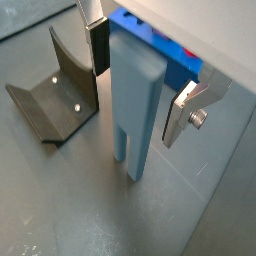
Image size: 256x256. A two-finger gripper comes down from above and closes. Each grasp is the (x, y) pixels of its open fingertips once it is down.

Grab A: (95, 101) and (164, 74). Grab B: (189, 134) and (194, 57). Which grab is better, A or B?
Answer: A

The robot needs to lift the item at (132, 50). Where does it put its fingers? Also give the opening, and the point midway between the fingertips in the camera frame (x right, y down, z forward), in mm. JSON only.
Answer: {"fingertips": [[102, 58], [165, 130]], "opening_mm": 90, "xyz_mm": [5, -27, 147]}

